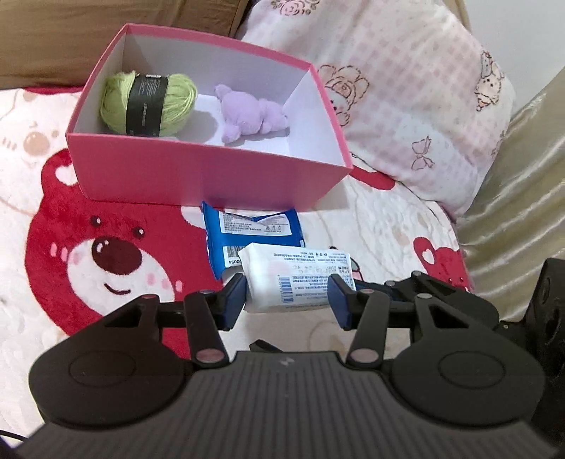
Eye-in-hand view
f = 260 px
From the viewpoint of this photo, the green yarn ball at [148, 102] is 24.3 cm away.
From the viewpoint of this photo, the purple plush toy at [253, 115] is 34.5 cm away.
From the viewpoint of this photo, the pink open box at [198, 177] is 23.9 cm away.
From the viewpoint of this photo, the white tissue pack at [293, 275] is 14.9 cm away.
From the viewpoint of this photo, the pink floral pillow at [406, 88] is 39.3 cm away.
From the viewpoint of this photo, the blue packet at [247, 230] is 28.1 cm away.
